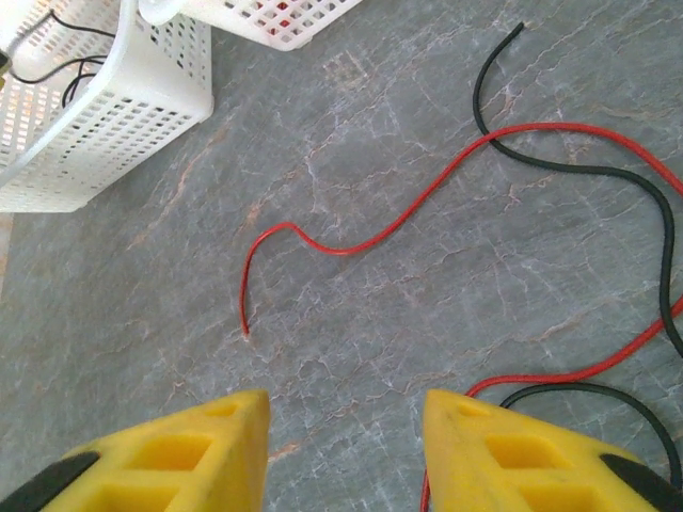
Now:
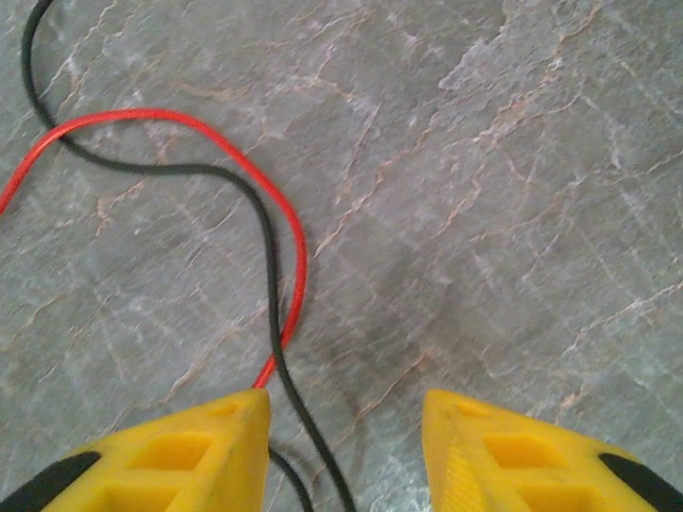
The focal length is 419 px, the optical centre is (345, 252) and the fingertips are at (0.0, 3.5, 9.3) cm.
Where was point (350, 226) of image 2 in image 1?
out of view
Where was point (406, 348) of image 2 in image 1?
out of view
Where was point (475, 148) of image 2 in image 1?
out of view
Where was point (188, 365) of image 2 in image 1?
[565, 317]
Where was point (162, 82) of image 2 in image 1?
[584, 104]
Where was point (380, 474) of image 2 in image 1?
out of view
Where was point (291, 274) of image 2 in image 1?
out of view
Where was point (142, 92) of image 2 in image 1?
[564, 111]
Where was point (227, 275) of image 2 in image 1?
[617, 256]
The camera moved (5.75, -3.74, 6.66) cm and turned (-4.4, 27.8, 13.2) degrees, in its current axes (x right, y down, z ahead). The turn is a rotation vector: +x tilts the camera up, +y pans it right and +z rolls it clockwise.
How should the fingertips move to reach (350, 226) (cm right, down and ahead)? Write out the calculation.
In image 1: out of view, so can't triangulate
Depth by eye ≈ 13.8 cm
Right of the camera = (x − centre x) × depth ÷ focal length = (350 − 345) × 13.8 ÷ 419 = 0.2 cm
Down from the camera = (y − centre y) × depth ÷ focal length = (226 − 252) × 13.8 ÷ 419 = -0.9 cm
From the fingertips = (right, down, depth) − fingertips = (0.2, -0.9, 13.8) − (0.0, 3.5, 9.3) = (0.2, -4.4, 4.5) cm
Is that point where the fingertips would close? no
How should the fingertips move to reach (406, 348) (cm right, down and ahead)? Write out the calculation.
In image 1: out of view, so can't triangulate
Depth by eye ≈ 13.3 cm
Right of the camera = (x − centre x) × depth ÷ focal length = (406 − 345) × 13.3 ÷ 419 = 1.9 cm
Down from the camera = (y − centre y) × depth ÷ focal length = (348 − 252) × 13.3 ÷ 419 = 3.0 cm
From the fingertips = (right, down, depth) − fingertips = (1.9, 3.0, 13.3) − (0.0, 3.5, 9.3) = (1.9, -0.5, 4.0) cm
Is that point where the fingertips would close? no
